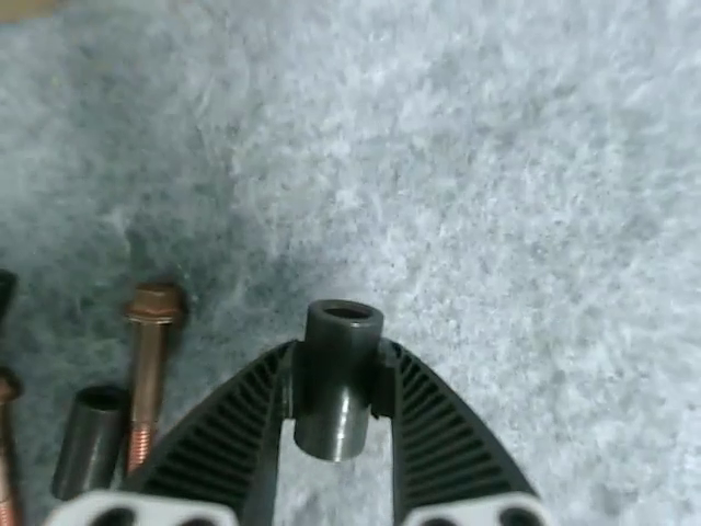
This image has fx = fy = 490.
the dark sleeve grasp width - 1.9 centimeters.
closer to viewer the bolt vs the dark sleeve - The dark sleeve.
the dark sleeve maximum length - 3.7 centimeters.
